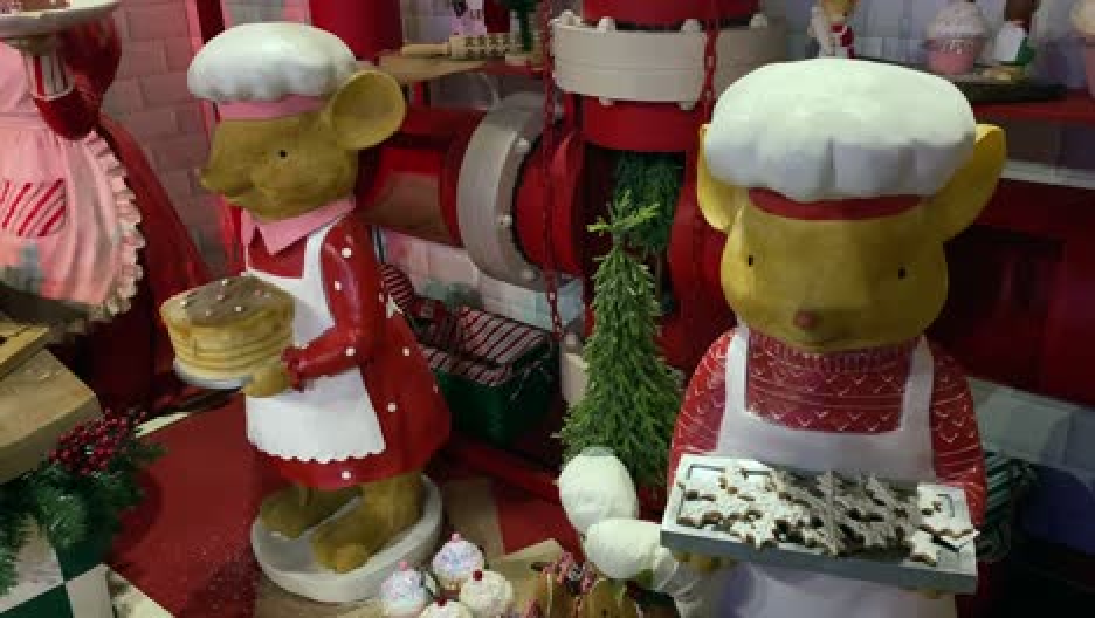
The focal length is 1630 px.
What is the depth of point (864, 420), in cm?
194.8
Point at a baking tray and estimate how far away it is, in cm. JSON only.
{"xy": [815, 560], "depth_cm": 183.3}
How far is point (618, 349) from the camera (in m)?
2.257
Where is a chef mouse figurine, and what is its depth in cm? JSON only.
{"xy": [333, 282], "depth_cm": 236.7}
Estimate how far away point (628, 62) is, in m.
2.255
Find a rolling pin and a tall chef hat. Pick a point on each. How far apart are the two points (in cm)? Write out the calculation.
Rolling pin: at (466, 47), depth ≈ 262.6 cm
Tall chef hat: at (838, 136), depth ≈ 175.6 cm
Gap in the image plane ≈ 50.2 cm
Depth gap = 262.6 − 175.6 = 87.0 cm
Total distance = √(gap in the image plane² + depth gap²) = √(50.2² + 87.0²) = 100.4 cm
